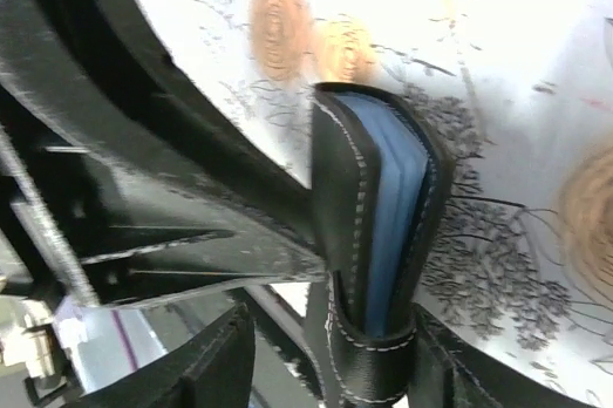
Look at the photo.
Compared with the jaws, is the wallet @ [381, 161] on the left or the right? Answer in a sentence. The wallet @ [381, 161] is positioned to the gripper's right.
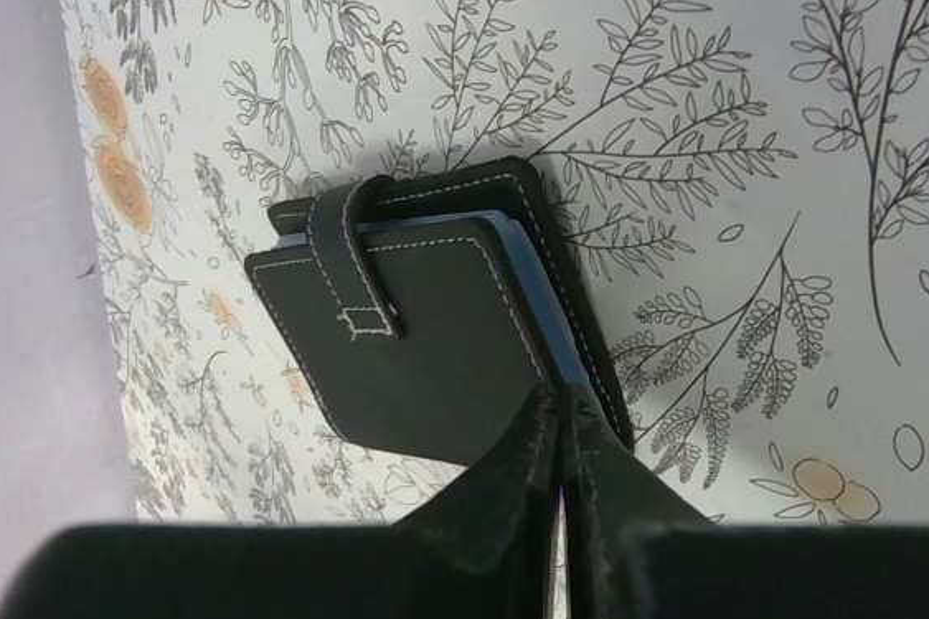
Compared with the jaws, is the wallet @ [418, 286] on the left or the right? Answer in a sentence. The wallet @ [418, 286] is positioned to the gripper's left.
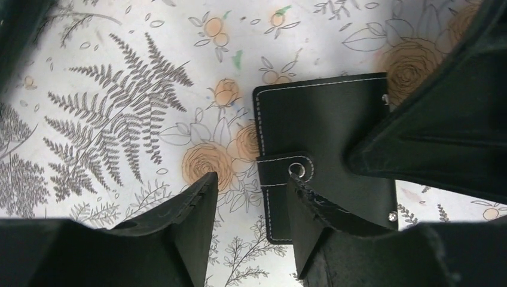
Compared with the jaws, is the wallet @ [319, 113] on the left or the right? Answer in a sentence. The wallet @ [319, 113] is positioned to the gripper's right.
